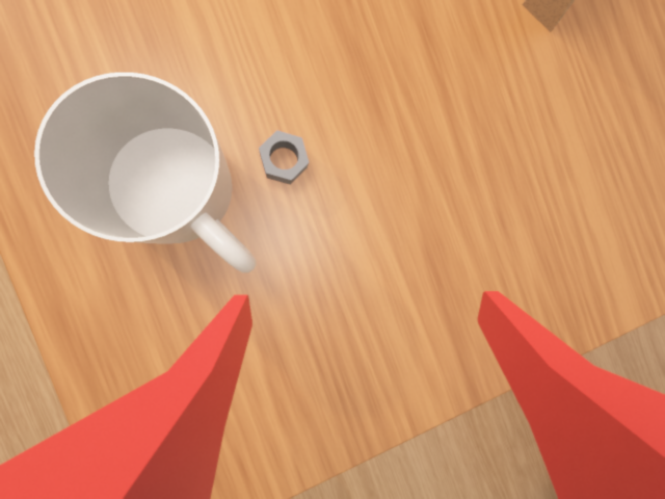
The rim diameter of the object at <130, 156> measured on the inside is 7 centimeters.
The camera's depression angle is 81°.
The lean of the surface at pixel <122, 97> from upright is 1°.
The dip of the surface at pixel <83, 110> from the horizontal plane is 89°.
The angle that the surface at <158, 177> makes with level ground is 0°.
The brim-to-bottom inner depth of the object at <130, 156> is 5 centimeters.
